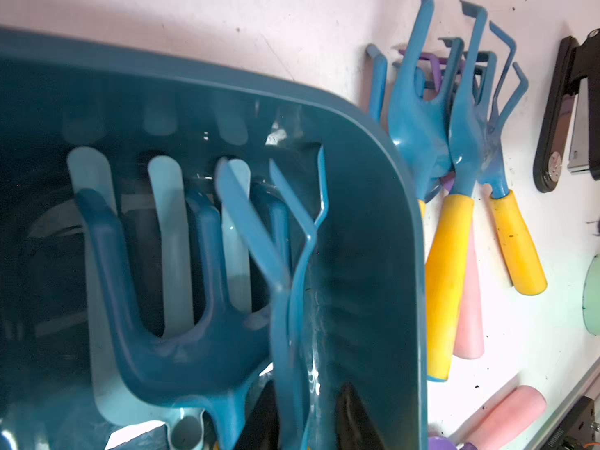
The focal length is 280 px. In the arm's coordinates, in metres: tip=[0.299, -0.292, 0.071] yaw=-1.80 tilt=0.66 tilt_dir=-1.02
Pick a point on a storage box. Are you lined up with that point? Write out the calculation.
Storage box: at (409, 256)
Going straight down, the gripper lands at: (255, 342)
Error right in the picture ≈ 0.042 m
Error up in the picture ≈ 0.045 m
Picture right, in the arm's axes = (cos(yaw), sin(yaw)) = (cos(-1.80), sin(-1.80)) = (-0.227, -0.974)
Picture up, in the arm's axes = (-sin(yaw), cos(yaw)) = (0.974, -0.227)
Move = error right · picture right + error up · picture up = 0.042 · (-0.227, -0.974) + 0.045 · (0.974, -0.227) = (0.034, -0.051) m
Target = tip + move = (0.299, -0.292) + (0.034, -0.051) = (0.333, -0.343) m
Length of the move = √(0.034² + (-0.051)²) = 0.061 m
Lined up (within 0.02 m)? 0.061 ≥ 0.02, so no
